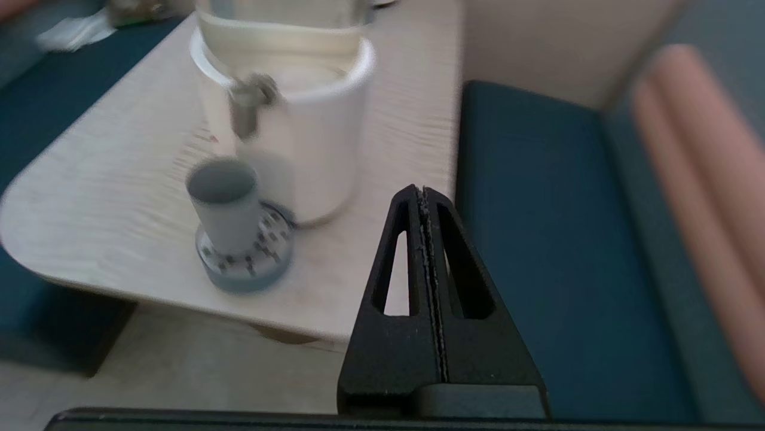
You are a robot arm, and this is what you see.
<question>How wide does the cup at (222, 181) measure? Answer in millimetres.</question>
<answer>About 67 mm.</answer>
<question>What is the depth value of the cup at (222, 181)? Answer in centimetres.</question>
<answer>The cup at (222, 181) sits about 43.5 cm away.</answer>
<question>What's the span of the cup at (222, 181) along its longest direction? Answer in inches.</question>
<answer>About 4.7 in, I think.</answer>
